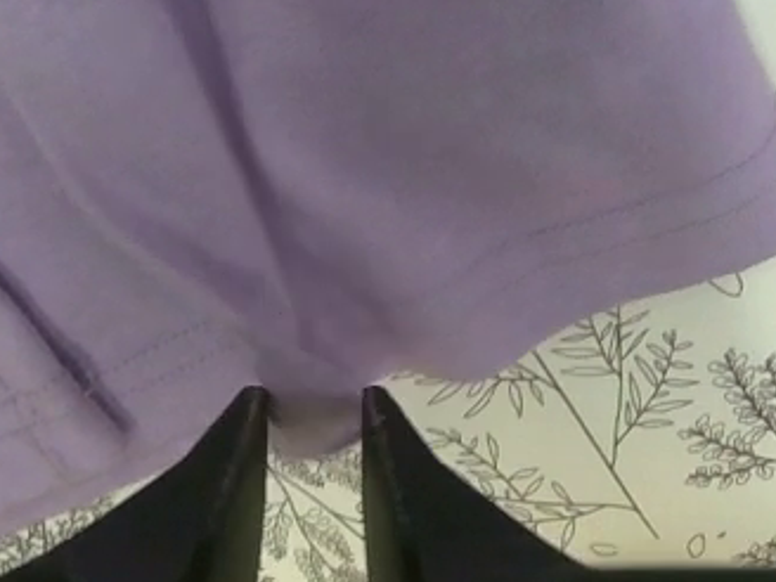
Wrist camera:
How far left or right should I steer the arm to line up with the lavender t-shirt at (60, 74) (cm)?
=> Left: 4.1cm.
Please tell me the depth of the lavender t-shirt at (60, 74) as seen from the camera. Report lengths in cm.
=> About 15.1cm.
